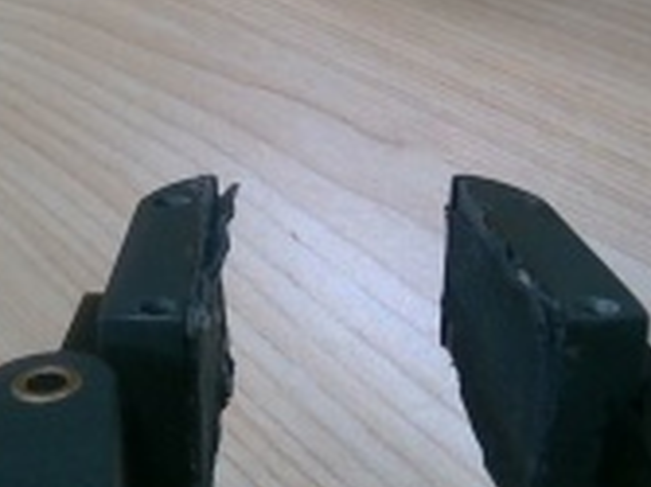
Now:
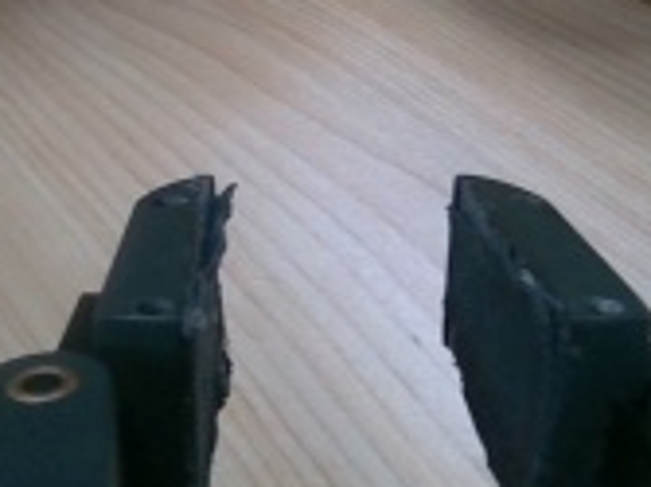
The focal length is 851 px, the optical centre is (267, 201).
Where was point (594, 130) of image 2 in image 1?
[437, 27]
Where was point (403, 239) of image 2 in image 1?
[275, 150]
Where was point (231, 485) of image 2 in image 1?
hidden
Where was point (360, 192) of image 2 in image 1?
[232, 116]
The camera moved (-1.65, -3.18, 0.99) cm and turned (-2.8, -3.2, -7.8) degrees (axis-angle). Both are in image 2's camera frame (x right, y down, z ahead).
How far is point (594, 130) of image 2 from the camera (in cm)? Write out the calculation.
Same point in image 1: (437, 27)
Lens distortion: small
Corrected for the turn = (437, 27) rotated by (2.8, 3.2, 7.8) degrees = (515, 9)
Parallax in y = 9 - 130 = -121 px
Pixels from centre = 9 - 201 = -192 px
Depth = (focal length * move down - pixels from centre * move ahead) / parallax = (851 * (-3.18) - (-192) * 0.99) / (-121) = (-2706.18 - (-190.08)) / (-121) = -2516.1 / (-121) = 20.8 cm
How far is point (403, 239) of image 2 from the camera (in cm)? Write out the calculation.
Same point in image 1: (275, 150)
Lens distortion: small
Corrected for the turn = (275, 150) rotated by (2.8, 3.2, 7.8) degrees = (332, 113)
Parallax in y = 113 - 239 = -126 px
Pixels from centre = 113 - 201 = -88 px
Depth = (focal length * move down - pixels from centre * move ahead) / parallax = (851 * (-3.18) - (-88) * 0.99) / (-126) = (-2706.18 - (-87.12)) / (-126) = -2619.06 / (-126) = 20.8 cm
